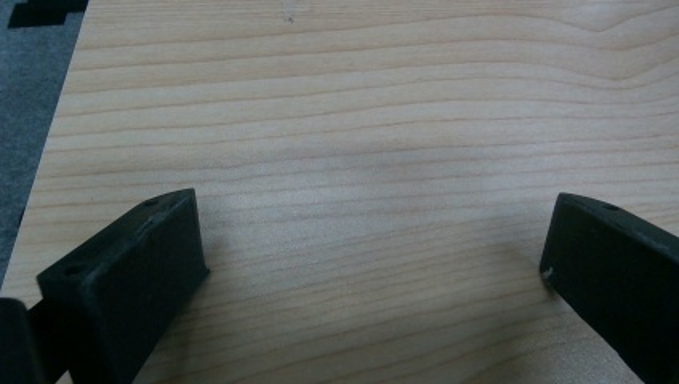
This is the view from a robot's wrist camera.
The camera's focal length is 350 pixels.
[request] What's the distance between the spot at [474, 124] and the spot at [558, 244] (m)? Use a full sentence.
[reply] The spot at [474, 124] and the spot at [558, 244] sit about 0.051 m from each other.
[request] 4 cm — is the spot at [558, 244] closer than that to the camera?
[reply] no
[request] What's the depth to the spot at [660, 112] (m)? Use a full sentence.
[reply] The distance from the camera to the spot at [660, 112] is 0.118 m.
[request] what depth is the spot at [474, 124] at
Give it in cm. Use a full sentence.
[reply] The estimated depth of the spot at [474, 124] from the camera is 11.6 cm.
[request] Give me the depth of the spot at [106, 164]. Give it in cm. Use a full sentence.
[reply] The camera is separated from the spot at [106, 164] by 10.9 cm.
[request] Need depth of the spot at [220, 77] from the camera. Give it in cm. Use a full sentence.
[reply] The spot at [220, 77] lies at roughly 12.4 cm from the camera.
